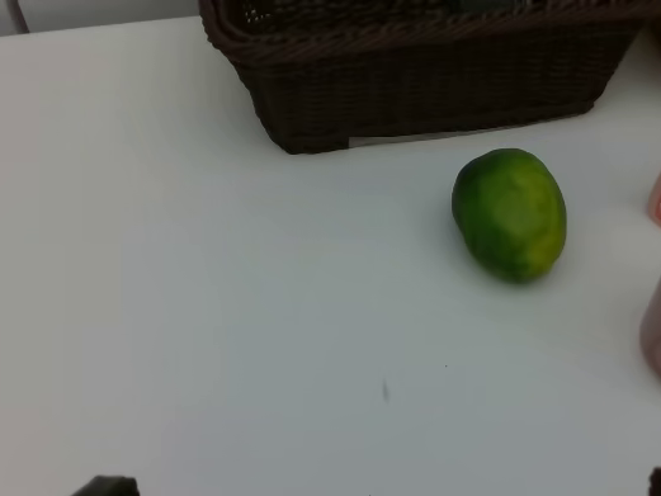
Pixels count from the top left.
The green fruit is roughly 61 mm across.
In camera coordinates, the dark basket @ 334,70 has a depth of 469 mm.
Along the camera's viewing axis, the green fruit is 440 mm out.
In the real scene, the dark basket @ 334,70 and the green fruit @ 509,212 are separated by 139 mm, point to point.
